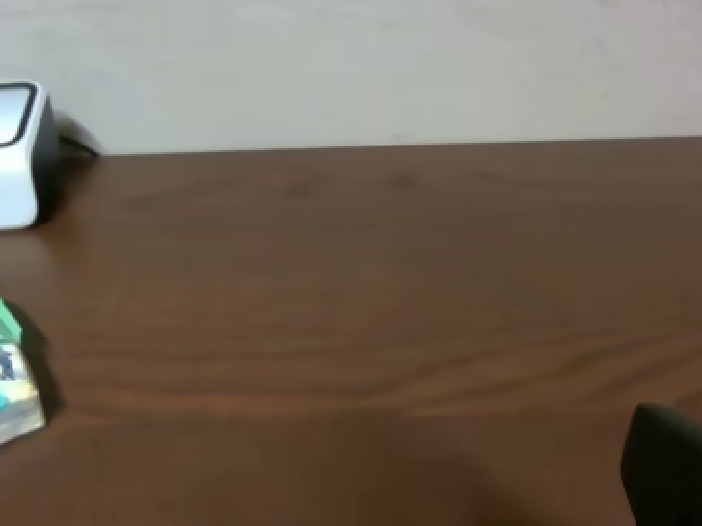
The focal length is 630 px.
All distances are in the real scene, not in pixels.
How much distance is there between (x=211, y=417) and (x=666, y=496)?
0.258m

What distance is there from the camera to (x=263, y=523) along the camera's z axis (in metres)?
0.267

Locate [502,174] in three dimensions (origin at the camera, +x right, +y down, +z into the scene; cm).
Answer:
(13.0, -7.8, 55.6)

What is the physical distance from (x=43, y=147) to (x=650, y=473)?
50.4 cm

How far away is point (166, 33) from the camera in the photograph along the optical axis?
0.535 m

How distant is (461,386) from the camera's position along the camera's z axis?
0.339 m

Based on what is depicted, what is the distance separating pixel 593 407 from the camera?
12.90 inches

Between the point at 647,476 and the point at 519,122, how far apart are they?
0.557 metres

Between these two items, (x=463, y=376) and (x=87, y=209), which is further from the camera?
(x=87, y=209)

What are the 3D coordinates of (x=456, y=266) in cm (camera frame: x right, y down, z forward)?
(7.0, 0.2, 43.3)

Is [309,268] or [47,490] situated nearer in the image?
[47,490]

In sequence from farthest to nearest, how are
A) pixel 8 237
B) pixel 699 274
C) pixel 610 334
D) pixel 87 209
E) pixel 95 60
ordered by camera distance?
pixel 95 60 > pixel 87 209 > pixel 8 237 > pixel 699 274 > pixel 610 334

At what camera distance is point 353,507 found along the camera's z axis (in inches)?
10.81

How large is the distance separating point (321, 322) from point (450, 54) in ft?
1.027

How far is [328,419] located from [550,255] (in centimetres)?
21.4

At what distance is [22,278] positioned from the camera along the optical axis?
418 mm

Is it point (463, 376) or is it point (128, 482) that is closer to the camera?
point (128, 482)

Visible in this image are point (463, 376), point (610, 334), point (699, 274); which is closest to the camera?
point (463, 376)

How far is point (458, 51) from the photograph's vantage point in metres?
0.569

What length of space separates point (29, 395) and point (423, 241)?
0.279m

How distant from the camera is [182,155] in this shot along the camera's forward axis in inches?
23.34

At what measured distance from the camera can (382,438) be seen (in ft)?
1.012

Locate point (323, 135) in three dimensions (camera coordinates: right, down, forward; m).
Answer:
(-0.028, -0.123, 0.601)
